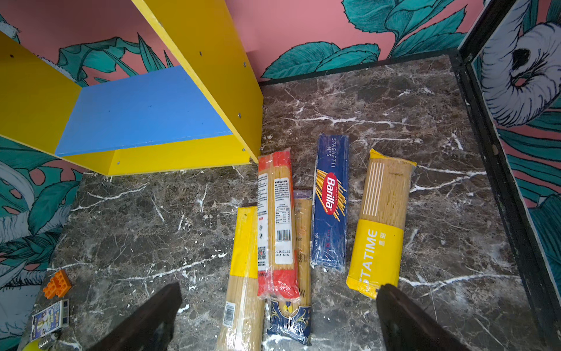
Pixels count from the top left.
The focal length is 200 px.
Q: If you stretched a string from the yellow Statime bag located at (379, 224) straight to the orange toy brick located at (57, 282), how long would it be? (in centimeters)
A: 82.2cm
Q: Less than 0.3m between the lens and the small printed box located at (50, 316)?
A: no
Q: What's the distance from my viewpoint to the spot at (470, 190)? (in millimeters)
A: 388mm
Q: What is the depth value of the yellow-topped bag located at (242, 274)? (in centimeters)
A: 39.9cm
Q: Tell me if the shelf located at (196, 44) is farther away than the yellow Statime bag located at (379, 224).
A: no
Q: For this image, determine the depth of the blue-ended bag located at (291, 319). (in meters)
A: 0.349m
